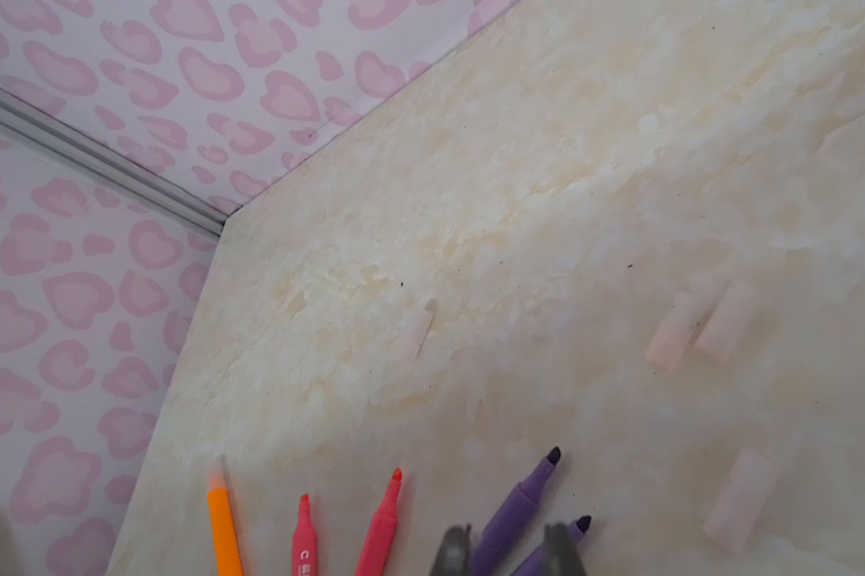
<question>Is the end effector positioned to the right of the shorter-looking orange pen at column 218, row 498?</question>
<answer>yes</answer>
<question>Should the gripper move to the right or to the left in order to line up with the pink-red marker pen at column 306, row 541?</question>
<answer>left</answer>
